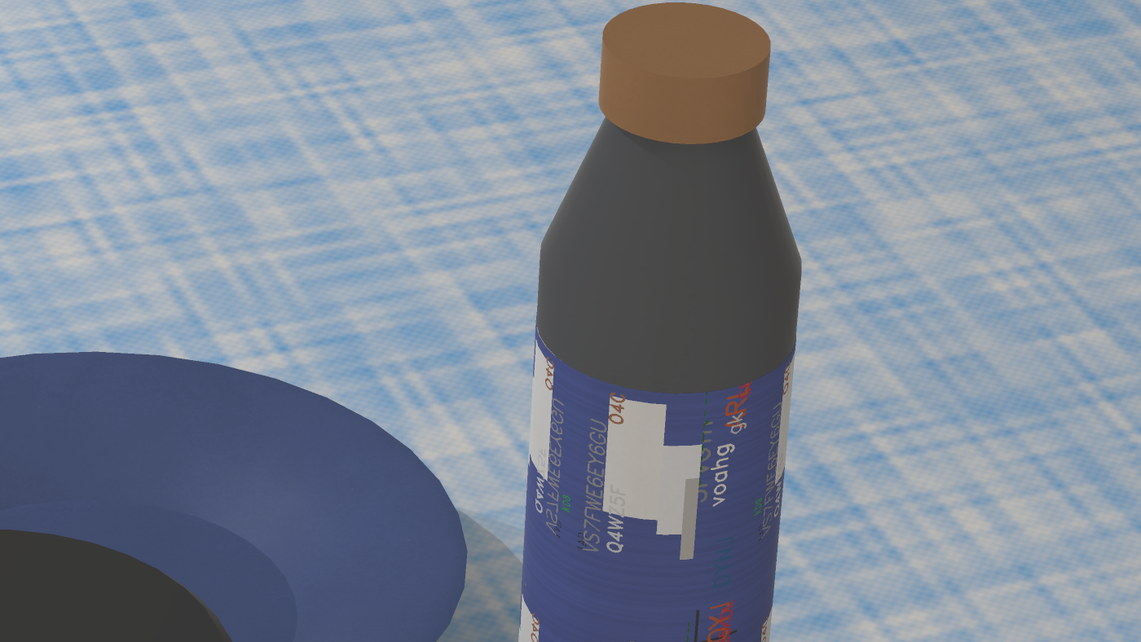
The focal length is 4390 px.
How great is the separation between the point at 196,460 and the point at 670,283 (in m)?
0.16

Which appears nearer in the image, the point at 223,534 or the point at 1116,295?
the point at 223,534

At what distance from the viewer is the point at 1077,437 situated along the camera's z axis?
0.95 metres

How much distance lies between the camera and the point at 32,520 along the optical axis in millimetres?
893

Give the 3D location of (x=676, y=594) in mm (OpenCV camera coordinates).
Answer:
(19, 50, 811)

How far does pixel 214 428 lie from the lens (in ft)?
2.98

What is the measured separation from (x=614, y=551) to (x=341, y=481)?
102 millimetres

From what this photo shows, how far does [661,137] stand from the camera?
0.77m

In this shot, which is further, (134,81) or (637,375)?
(134,81)

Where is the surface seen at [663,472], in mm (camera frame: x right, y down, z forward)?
(17, 28, 797)

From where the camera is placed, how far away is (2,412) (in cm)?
90.8

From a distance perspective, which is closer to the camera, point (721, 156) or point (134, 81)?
point (721, 156)

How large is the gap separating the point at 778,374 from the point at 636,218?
0.04 m

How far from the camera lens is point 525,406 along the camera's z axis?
3.114ft

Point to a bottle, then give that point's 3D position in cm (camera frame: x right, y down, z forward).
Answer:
(663, 350), at (1.7, 0.5, 78.4)

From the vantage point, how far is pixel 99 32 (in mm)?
1093

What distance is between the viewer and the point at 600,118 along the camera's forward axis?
1.07 m

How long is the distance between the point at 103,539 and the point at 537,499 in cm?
11.4
